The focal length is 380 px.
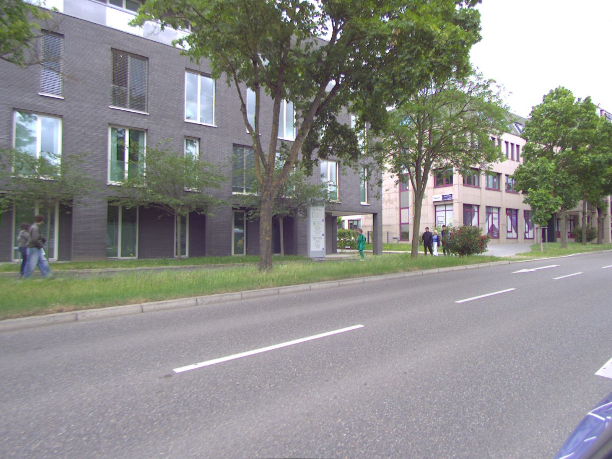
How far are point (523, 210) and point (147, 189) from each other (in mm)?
37728

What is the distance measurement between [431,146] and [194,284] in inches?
451

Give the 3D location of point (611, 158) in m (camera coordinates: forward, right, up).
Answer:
(26.46, 20.83, 4.69)

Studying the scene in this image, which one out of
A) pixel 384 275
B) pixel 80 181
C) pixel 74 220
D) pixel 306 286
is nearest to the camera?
pixel 306 286

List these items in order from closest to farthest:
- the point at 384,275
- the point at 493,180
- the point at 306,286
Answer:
the point at 306,286 → the point at 384,275 → the point at 493,180

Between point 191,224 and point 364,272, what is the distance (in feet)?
41.2

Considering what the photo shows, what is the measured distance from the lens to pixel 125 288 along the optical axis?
8227 millimetres

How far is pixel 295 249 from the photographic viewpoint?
2336 centimetres

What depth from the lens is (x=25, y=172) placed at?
12.5 metres

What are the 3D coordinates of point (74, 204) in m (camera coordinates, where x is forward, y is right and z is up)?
(14.50, -8.99, 0.92)

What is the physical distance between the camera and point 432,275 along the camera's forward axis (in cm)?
1232

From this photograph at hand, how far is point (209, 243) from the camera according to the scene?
1987 centimetres

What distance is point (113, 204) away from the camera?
18.6 metres

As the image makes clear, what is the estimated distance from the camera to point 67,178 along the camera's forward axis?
44.5 feet

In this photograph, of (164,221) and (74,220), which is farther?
(164,221)

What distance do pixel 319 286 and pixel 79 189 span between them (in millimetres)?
10172

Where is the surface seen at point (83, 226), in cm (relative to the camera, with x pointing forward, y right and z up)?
(1643, -979, 12)

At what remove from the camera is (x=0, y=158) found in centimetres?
1288

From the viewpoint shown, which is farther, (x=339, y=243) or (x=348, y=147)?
(x=339, y=243)

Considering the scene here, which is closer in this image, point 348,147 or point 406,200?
point 348,147

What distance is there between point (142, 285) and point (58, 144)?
1135cm

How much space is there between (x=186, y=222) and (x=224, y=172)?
3370 millimetres

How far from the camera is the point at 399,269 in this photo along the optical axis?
475 inches
